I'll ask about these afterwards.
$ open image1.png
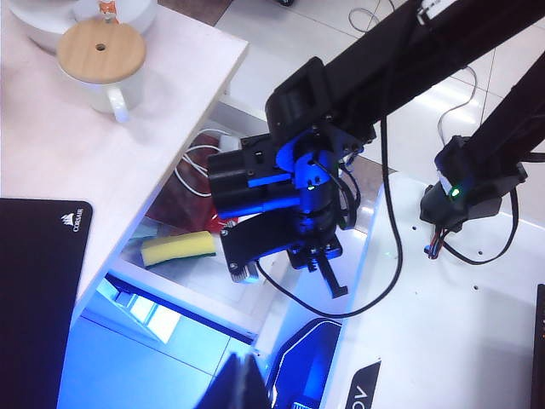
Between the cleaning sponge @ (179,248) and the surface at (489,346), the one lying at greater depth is the cleaning sponge @ (179,248).
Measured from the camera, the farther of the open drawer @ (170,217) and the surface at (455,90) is the surface at (455,90).
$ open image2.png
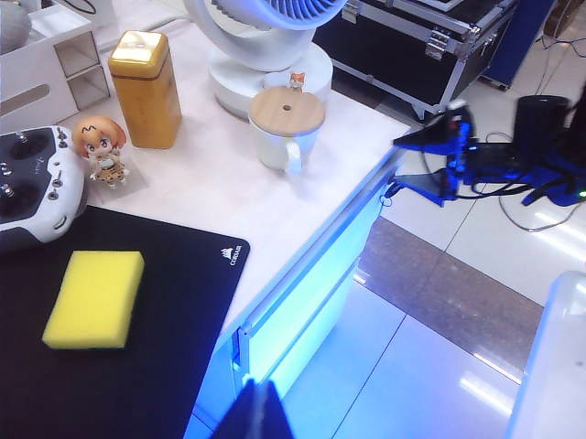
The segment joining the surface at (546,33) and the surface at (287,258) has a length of 2784 mm.
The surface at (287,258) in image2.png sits 506 mm from the camera.
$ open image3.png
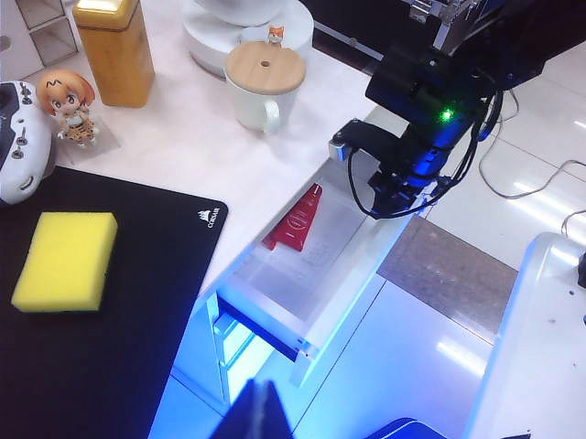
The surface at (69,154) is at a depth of 515 mm.
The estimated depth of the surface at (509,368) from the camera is 425 mm.
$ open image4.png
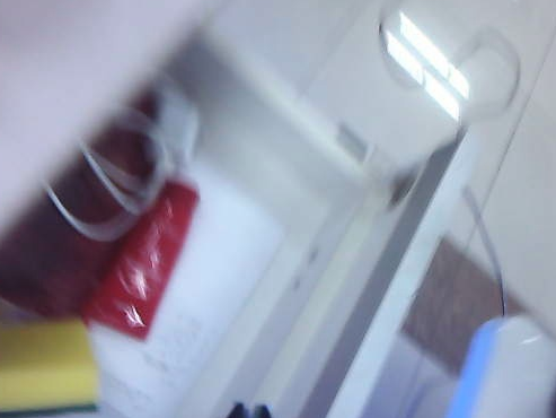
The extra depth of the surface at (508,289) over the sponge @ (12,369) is 1066 mm.
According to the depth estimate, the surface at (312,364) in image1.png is 1053 mm from the camera.
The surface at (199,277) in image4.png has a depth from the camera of 433 mm.
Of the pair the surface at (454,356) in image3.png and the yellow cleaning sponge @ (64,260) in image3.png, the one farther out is the surface at (454,356) in image3.png.
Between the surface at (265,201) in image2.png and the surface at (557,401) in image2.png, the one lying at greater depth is the surface at (265,201) in image2.png.
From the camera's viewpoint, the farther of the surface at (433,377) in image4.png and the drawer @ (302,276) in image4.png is the surface at (433,377) in image4.png.
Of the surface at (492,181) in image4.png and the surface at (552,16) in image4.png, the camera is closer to the surface at (492,181) in image4.png.
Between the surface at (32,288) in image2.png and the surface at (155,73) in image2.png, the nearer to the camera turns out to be the surface at (32,288) in image2.png.
